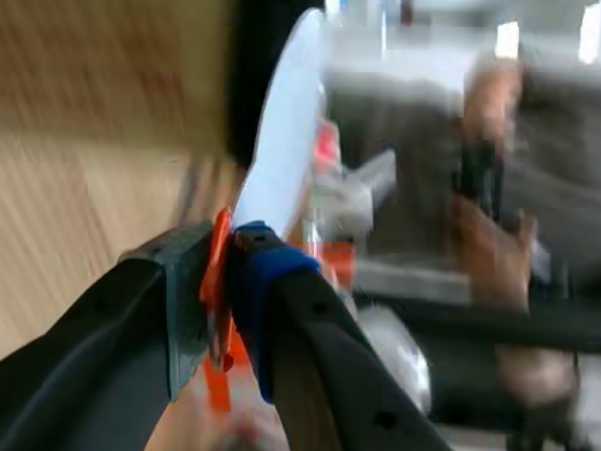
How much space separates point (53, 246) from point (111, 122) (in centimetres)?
11.7

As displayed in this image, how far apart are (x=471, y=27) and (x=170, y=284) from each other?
2.534 m

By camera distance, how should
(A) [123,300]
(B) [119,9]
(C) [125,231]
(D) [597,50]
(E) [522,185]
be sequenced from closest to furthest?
(A) [123,300] < (B) [119,9] < (C) [125,231] < (E) [522,185] < (D) [597,50]

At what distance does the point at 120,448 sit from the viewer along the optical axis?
79 mm

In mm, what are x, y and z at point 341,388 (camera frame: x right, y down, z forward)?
(5, 19, 66)

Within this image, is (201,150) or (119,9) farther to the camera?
(201,150)

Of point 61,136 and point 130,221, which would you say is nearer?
point 61,136

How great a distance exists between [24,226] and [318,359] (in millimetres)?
192

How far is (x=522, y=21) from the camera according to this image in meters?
2.399

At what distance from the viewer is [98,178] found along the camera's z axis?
0.284 meters

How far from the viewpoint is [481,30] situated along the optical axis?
234.9 cm

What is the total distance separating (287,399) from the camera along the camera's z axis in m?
0.087

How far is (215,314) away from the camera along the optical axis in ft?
0.347

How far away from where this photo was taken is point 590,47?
7.505ft

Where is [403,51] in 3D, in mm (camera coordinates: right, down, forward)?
(442, -749, 2398)

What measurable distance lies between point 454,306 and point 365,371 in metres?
0.722

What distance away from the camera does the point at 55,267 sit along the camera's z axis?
0.251 m

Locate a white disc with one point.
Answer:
(282, 139)
